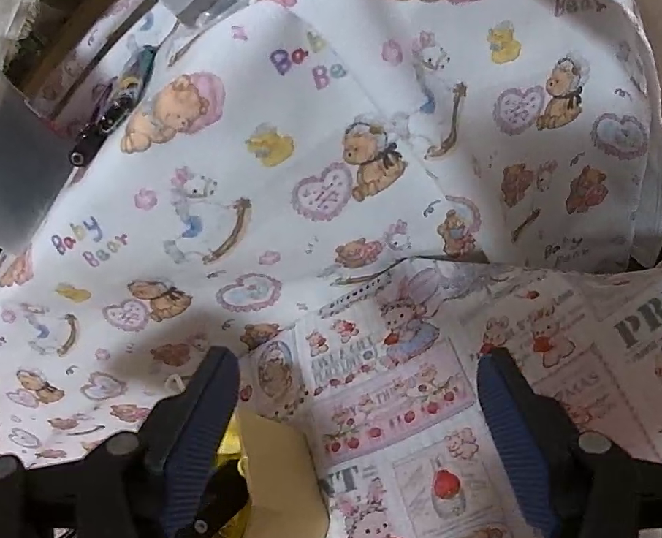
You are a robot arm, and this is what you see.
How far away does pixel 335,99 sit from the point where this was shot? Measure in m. 0.168 m
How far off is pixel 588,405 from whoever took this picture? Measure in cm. 14.5 cm
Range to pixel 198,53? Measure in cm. 14.8 cm
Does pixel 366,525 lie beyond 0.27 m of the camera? no
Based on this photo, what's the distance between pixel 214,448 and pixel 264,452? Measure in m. 0.089 m
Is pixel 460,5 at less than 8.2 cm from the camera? no
